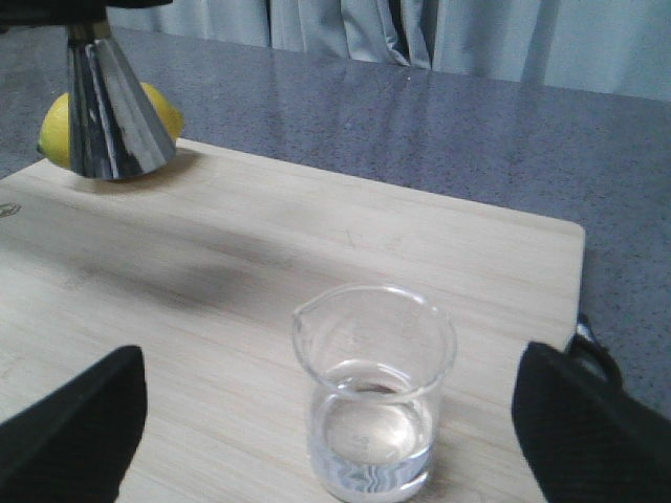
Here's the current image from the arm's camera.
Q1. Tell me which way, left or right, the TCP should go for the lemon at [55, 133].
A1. Left

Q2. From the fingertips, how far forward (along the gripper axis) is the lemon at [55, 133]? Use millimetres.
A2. About 230 millimetres

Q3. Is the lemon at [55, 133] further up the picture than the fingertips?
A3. Yes

